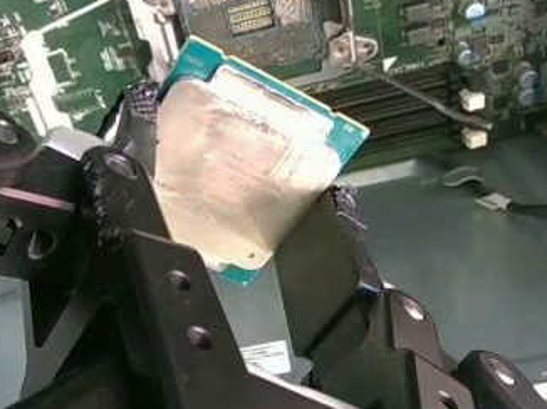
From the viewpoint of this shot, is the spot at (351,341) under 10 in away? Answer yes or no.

yes

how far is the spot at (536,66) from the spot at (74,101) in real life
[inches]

8 in or so.

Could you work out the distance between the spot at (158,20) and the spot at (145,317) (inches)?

approx 9 in

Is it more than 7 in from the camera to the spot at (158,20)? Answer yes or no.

yes

